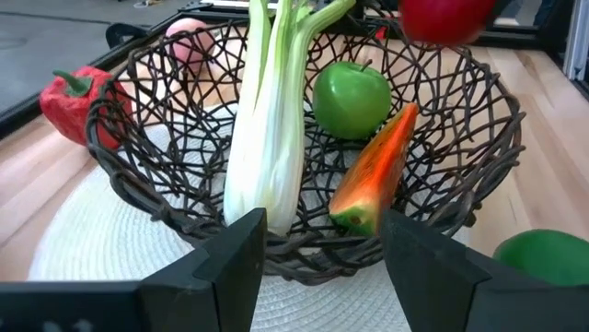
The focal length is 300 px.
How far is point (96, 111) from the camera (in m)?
0.194
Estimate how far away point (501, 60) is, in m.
0.502
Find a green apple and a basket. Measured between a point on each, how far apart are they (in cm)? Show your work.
Green apple: pixel (351, 88), depth ≈ 28.3 cm
Basket: pixel (167, 166), depth ≈ 26.2 cm
Difference across the image ≈ 18.2 cm
Depth difference = 28.3 − 26.2 = 2.1 cm
Straight-line distance = √(difference across the image² + depth difference²) = √(18.2² + 2.1²) = 18.3 cm
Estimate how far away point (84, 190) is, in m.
0.290
